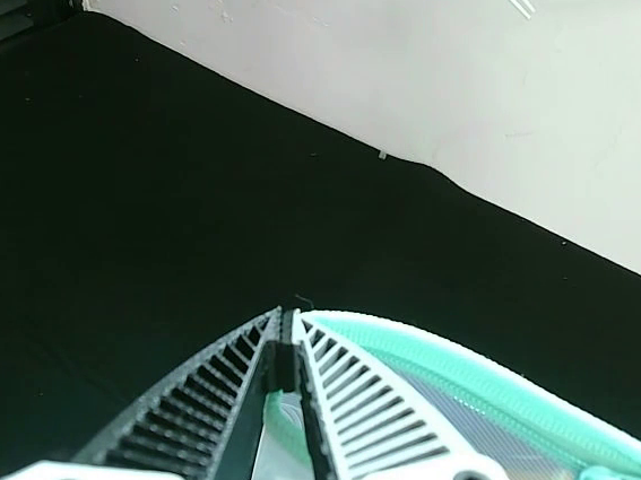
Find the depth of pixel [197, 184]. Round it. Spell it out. forty-four centimetres
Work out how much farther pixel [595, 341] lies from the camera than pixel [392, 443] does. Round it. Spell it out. thirty-one centimetres
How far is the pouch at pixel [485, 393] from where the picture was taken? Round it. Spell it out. sixteen centimetres
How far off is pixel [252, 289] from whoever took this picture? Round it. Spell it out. thirty-nine centimetres
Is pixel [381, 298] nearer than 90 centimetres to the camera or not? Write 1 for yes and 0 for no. 1
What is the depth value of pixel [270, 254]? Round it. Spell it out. forty-one centimetres
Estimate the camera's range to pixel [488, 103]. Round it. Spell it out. forty-one centimetres
